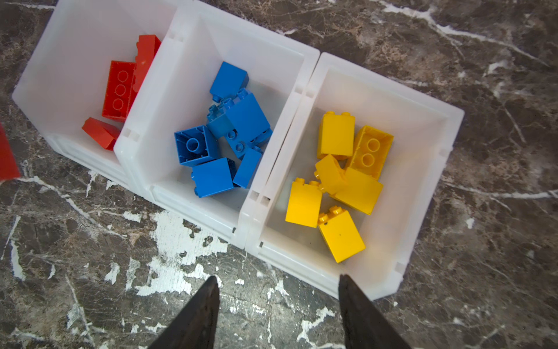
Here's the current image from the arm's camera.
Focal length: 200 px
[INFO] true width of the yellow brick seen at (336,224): 32 millimeters
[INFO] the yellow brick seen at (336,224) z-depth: 194 millimeters
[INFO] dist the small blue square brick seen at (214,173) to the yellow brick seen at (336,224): 133 millimeters
